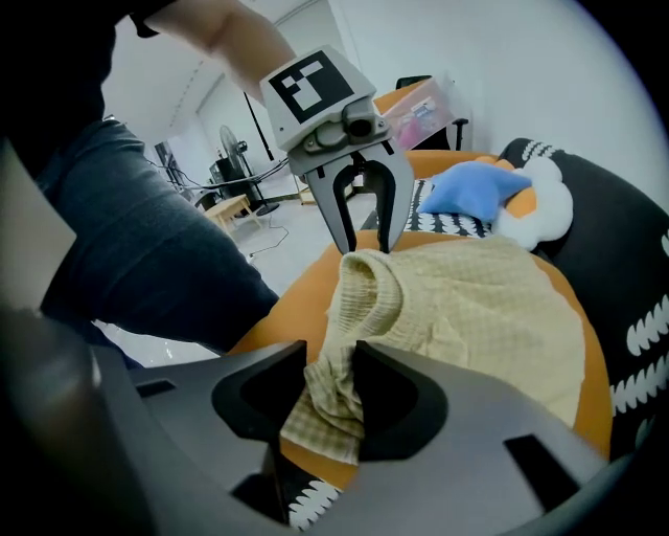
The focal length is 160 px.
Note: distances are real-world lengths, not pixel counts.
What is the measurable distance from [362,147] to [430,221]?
1.268 feet

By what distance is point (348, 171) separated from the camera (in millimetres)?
146

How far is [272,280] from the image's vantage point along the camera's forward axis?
43.53 inches

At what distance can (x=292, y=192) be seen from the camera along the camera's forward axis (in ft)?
8.123

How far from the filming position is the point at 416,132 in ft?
2.646

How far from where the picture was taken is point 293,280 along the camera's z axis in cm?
105.3

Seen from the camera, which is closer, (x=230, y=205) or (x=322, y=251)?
(x=322, y=251)

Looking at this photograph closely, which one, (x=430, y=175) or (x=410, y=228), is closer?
(x=410, y=228)

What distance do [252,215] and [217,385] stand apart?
2221mm

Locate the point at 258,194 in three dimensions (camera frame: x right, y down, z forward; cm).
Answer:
(-138.4, -130.9, 264.5)

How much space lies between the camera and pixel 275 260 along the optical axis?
1281 mm

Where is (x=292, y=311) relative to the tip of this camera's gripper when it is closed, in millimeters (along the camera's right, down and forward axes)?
(-51, 13, 108)

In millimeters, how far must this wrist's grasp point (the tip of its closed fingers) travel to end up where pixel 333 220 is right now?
110

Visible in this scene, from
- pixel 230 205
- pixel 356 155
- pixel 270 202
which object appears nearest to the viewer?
pixel 356 155

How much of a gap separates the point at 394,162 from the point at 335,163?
0.187ft

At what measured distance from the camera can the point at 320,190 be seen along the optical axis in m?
0.149

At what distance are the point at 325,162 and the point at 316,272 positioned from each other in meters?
0.173

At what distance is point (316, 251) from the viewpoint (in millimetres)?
1237

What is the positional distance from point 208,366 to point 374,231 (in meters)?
0.318

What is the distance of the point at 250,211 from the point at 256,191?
1201mm

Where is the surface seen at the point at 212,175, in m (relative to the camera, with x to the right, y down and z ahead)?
(-2.301, -1.705, 2.353)

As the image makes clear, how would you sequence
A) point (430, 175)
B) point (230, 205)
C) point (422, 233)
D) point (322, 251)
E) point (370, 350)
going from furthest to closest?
point (230, 205) → point (322, 251) → point (430, 175) → point (422, 233) → point (370, 350)

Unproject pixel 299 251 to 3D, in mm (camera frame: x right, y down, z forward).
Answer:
(-280, -107, 1291)

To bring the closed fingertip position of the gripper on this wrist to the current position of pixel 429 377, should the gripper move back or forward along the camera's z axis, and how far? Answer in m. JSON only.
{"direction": "back", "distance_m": 0.058}

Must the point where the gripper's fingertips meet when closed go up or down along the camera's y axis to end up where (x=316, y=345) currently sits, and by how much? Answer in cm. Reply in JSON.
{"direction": "down", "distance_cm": 4.0}

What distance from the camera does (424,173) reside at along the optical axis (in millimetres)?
700

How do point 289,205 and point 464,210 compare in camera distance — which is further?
point 289,205
